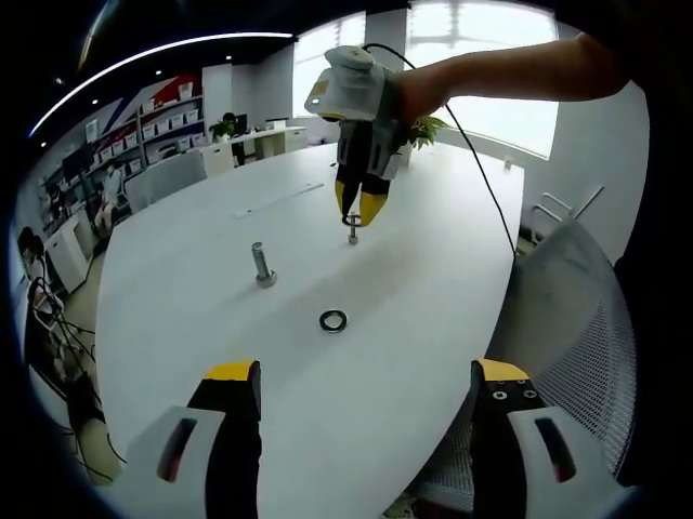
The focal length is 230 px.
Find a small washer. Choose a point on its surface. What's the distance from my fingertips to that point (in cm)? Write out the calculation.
Where the fingertips would meet: pixel (365, 371), depth ≈ 11.6 cm
Small washer: pixel (328, 314), depth ≈ 28.5 cm
Ahead = object depth - fingertip depth = 28.5 - 11.6 = 16.9 cm
Right of the fingertips ≈ -4.3 cm
Down from the fingertips ≈ 0.5 cm
Distance = sqrt(ahead^2 + right^2 + down^2) = sqrt(16.9^2 + (-4.3)^2 + 0.5^2) = 17.4 cm
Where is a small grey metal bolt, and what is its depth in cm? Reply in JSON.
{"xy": [265, 278], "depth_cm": 31.6}
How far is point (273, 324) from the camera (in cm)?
26.8
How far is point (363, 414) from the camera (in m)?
0.19
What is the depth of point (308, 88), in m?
2.86
